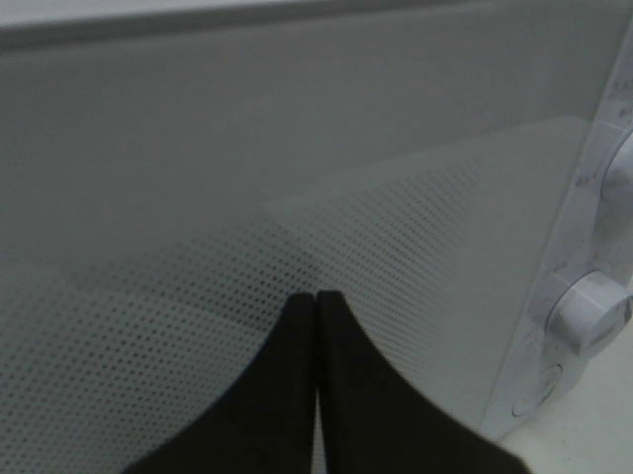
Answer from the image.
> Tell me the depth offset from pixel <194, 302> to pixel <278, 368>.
-1.1 in
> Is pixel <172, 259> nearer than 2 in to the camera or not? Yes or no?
no
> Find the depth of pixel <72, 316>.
3.9 in
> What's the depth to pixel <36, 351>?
3.8 in
